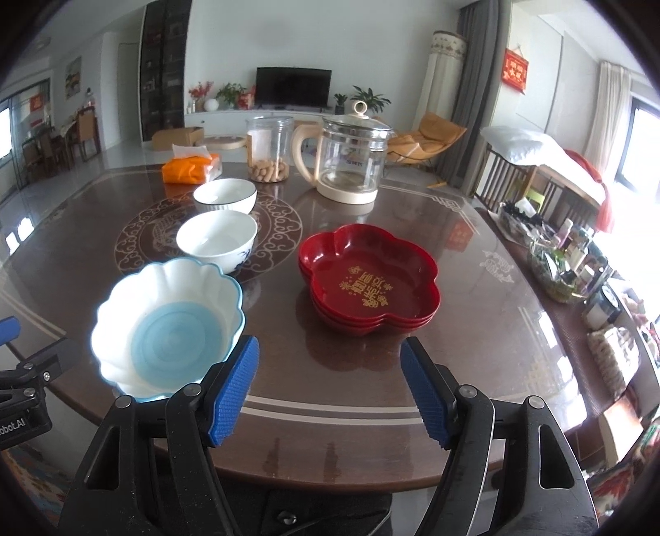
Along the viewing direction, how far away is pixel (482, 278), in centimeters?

about 40.3 centimeters

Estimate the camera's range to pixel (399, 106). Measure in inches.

about 93.8 inches

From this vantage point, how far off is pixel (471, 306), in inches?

about 13.6 inches

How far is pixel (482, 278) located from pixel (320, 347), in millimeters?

about 330 millimeters

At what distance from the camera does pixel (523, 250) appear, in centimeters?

about 64.9 centimeters

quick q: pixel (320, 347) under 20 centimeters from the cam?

no

